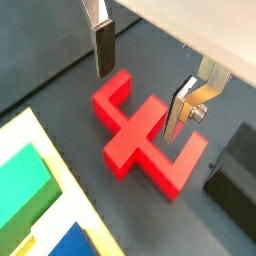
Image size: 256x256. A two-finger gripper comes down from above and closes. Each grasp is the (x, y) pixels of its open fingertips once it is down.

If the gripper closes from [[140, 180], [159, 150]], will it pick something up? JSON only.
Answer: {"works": true}

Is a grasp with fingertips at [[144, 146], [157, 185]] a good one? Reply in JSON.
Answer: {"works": false, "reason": "too_narrow"}

